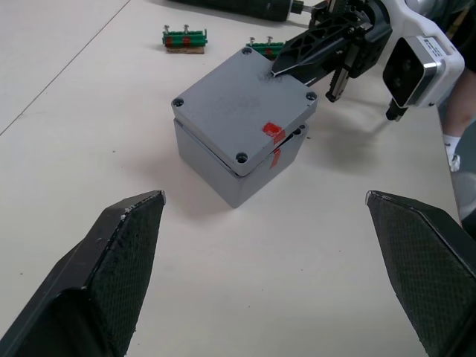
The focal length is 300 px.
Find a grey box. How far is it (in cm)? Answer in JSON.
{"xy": [240, 111], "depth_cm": 19.0}
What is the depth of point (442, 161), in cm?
27.3
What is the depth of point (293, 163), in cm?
25.4
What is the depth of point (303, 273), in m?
0.202
